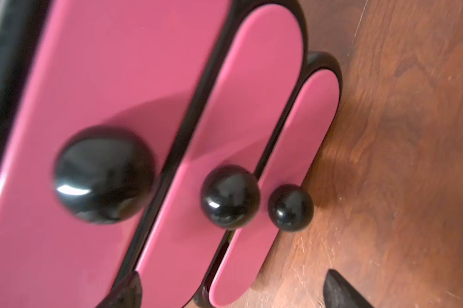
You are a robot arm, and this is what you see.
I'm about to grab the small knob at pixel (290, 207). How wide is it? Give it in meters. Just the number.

0.029

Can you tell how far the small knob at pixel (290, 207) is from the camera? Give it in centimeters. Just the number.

14.4

